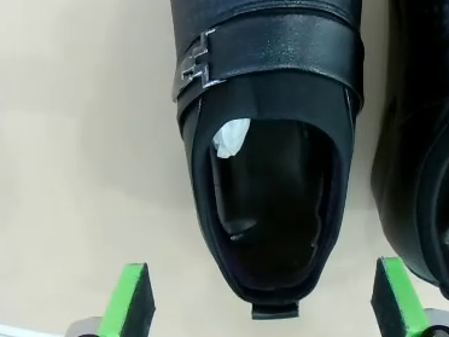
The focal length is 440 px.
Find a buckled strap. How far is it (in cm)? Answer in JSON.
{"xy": [309, 42], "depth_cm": 14.5}
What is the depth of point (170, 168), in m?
0.268
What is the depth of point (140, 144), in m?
0.259
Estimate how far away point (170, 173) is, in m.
0.270
